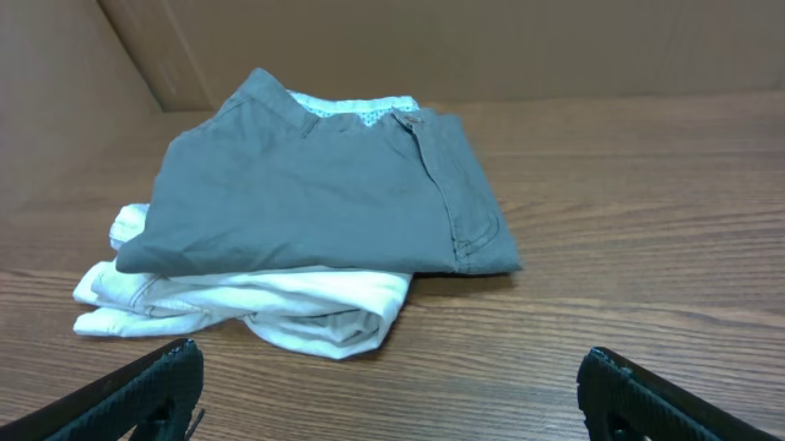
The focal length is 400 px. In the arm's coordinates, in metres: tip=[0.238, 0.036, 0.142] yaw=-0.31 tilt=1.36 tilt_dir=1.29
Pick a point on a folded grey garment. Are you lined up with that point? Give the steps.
Folded grey garment: pixel (320, 184)
Going straight down, the gripper lands: below the image
Error right in the image: about -0.070 m
Error up in the image: about 0.224 m
Image right, in the arm's axes = (cos(yaw), sin(yaw)) = (cos(-0.31), sin(-0.31)) = (0.952, -0.305)
Image up, in the arm's axes = (-sin(yaw), cos(yaw)) = (0.305, 0.952)
Move = error right * image right + error up * image up = -0.070 * (0.952, -0.305) + 0.224 * (0.305, 0.952) = (0.002, 0.235) m
Goal = tip + move = (0.238, 0.036) + (0.002, 0.235) = (0.240, 0.271) m
Distance to move = sqrt(0.002^2 + 0.235^2) = 0.235 m
Lined up (within 0.02 m)? 0.235 >= 0.02, so no
